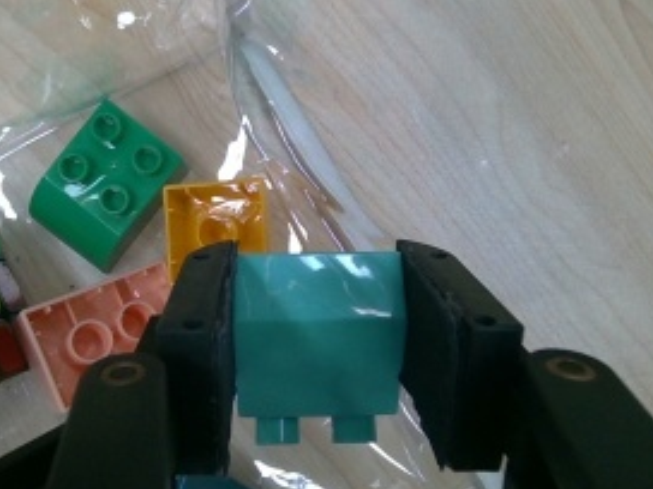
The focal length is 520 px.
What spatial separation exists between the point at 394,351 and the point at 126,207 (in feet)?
0.331

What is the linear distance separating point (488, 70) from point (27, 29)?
169 millimetres

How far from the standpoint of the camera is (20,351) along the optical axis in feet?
0.490

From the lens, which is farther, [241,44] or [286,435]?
[241,44]

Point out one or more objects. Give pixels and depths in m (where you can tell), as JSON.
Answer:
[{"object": "clear plastic pouch", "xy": [270, 92]}, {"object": "teal plastic building brick", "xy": [318, 331], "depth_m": 0.091}, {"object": "wooden counter", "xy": [543, 113], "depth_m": 0.204}]

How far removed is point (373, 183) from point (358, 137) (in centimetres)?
1.7

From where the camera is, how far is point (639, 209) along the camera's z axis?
207 mm

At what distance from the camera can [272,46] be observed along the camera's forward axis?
0.189 m

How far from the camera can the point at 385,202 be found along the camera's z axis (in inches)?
7.58

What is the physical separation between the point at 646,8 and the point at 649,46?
0.049ft

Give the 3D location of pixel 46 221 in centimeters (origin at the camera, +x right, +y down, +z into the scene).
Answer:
(-9.1, -0.7, 16.0)

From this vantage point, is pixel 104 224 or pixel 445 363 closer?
pixel 445 363

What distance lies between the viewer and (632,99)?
0.209 m

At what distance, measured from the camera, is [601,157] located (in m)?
0.206

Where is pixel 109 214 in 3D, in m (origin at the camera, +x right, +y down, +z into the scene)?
(-0.068, -0.009, 0.157)

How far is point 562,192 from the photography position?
0.203 metres

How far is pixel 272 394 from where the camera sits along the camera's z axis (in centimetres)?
9.2

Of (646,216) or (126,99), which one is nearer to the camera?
(126,99)
